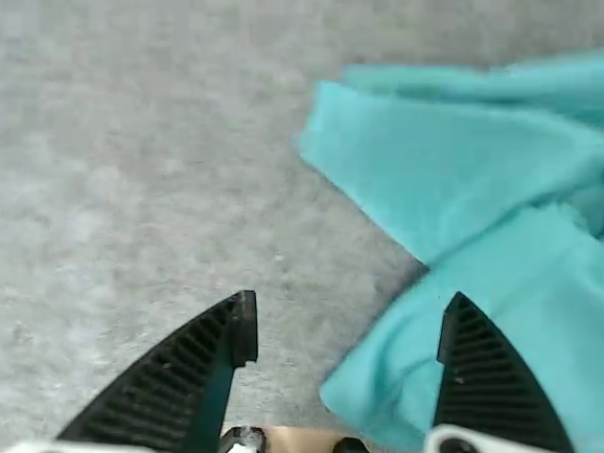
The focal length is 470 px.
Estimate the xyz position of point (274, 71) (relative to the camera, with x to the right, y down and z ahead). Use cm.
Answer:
(-0.9, -5.2, 15.9)

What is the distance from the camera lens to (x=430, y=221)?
0.178 meters

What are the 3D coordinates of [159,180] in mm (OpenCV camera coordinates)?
(-52, -17, 172)

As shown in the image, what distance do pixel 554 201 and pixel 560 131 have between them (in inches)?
0.93

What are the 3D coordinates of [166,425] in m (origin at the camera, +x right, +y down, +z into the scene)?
(-0.024, 0.035, 0.083)

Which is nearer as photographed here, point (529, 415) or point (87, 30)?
point (529, 415)

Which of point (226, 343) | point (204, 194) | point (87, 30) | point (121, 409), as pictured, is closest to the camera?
point (121, 409)

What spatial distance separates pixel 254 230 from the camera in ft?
0.597

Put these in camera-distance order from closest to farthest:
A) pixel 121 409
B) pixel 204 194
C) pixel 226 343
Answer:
pixel 121 409, pixel 226 343, pixel 204 194

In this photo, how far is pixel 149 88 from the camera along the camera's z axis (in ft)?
0.521

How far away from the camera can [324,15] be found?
0.153m

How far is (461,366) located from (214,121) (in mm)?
111

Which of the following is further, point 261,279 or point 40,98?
point 261,279

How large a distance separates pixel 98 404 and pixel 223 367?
1.13 inches

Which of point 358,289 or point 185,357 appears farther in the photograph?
point 358,289

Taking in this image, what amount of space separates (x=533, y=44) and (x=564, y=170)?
4.2cm

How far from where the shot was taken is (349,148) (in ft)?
0.559

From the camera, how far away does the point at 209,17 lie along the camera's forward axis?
0.496ft

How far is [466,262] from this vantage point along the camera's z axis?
0.580ft

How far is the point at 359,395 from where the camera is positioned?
20.7 cm

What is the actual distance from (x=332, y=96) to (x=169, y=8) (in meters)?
0.059

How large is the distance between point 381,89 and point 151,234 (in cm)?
10.0

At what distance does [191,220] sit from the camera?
0.587 feet
